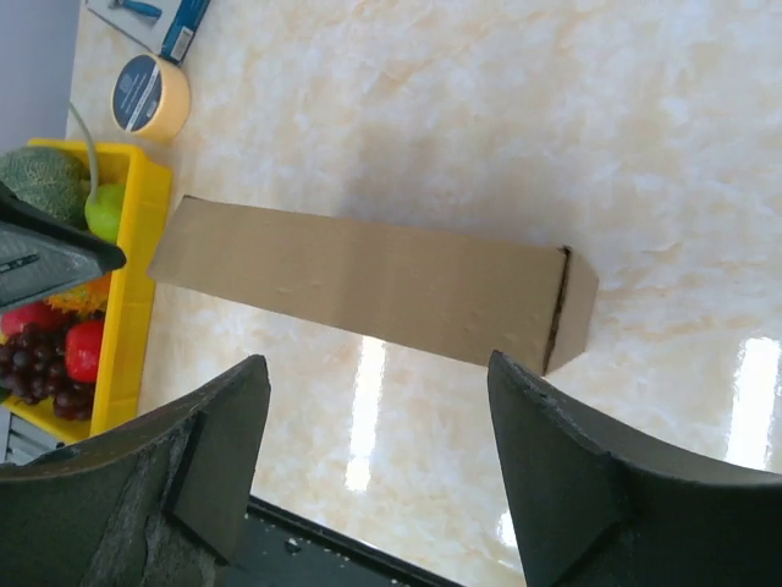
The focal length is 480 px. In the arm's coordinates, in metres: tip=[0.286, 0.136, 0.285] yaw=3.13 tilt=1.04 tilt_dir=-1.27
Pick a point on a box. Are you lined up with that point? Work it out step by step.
Box: at (457, 296)
Spot straight below the gripper: (466, 354)
Offset right in the picture ≈ -0.004 m
Offset up in the picture ≈ 0.028 m
Picture right, in the arm's axes = (cos(yaw), sin(yaw)) = (cos(3.13), sin(3.13)) = (-1.000, 0.012)
Picture up, in the arm's axes = (-sin(yaw), cos(yaw)) = (-0.012, -1.000)
Move = offset right × picture right + offset up × picture up = -0.004 × (-1.000, 0.012) + 0.028 × (-0.012, -1.000) = (0.004, -0.028) m
Target = tip + move = (0.286, 0.136) + (0.004, -0.028) = (0.290, 0.108) m
Distance to move = √(0.004² + (-0.028)²) = 0.028 m
Lined up (within 0.02 m)? 0.028 ≥ 0.02, so no
